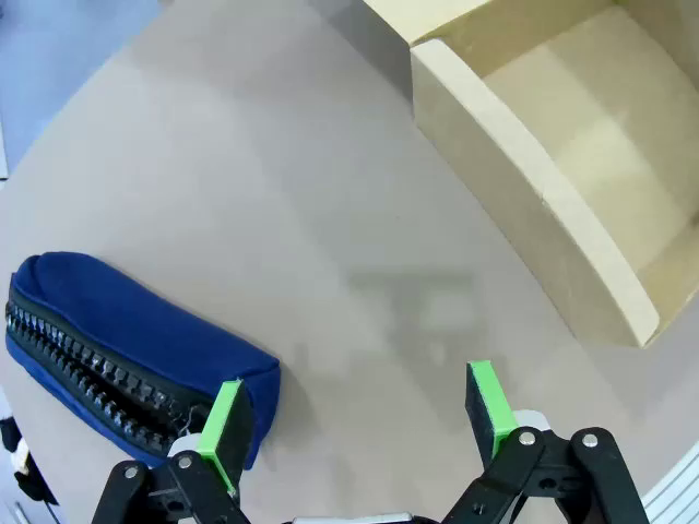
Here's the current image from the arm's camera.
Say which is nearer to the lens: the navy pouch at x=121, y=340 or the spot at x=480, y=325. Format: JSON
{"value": "navy pouch at x=121, y=340"}
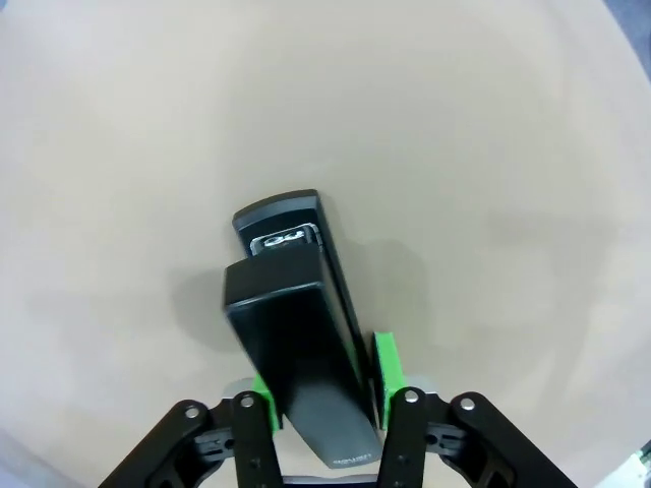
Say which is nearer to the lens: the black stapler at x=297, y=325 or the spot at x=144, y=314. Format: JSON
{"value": "black stapler at x=297, y=325"}
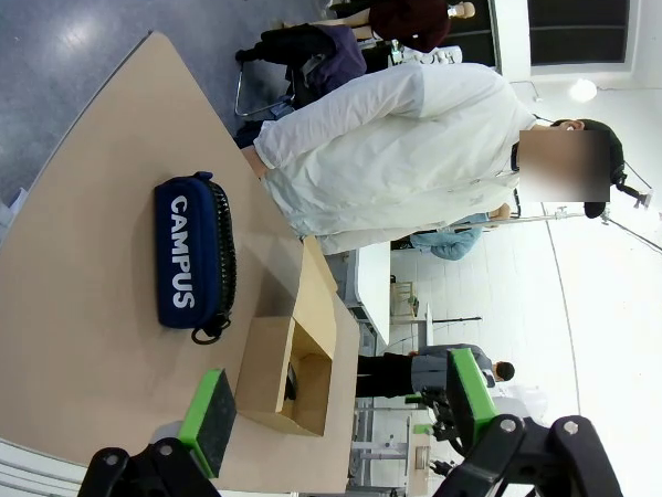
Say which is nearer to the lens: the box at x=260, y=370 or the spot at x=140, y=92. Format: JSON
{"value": "spot at x=140, y=92"}
